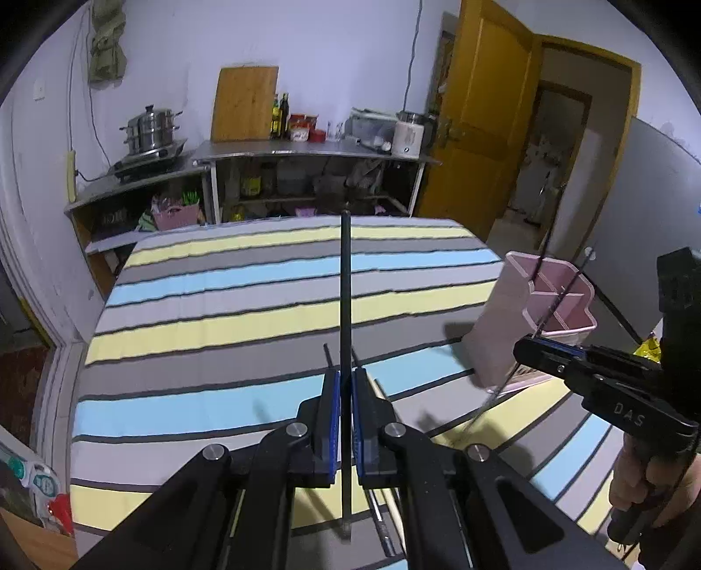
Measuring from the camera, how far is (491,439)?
9.25 inches

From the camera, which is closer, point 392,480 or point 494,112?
point 392,480

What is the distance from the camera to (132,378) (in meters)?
0.224

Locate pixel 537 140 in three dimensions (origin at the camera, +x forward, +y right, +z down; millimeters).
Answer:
(2414, 2548, -2218)

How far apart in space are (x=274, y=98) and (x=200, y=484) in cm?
152.4

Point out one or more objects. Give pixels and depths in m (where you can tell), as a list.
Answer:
- striped table (219, 307): 0.324 m
- black chopstick (345, 281)

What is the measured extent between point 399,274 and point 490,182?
1671 millimetres

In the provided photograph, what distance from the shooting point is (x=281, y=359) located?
285 millimetres

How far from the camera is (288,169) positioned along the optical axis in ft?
4.261

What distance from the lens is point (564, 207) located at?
204.3cm

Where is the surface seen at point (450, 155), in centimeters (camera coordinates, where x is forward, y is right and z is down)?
(130.4, 59.9, -87.2)

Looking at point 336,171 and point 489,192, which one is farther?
point 489,192

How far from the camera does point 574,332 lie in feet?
0.725

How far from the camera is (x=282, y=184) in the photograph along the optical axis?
133.8cm

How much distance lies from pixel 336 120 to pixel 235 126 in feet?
1.883

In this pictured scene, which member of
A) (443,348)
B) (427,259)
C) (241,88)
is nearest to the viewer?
(443,348)

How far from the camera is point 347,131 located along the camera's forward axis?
4.408ft

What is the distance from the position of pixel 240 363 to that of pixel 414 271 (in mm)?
310
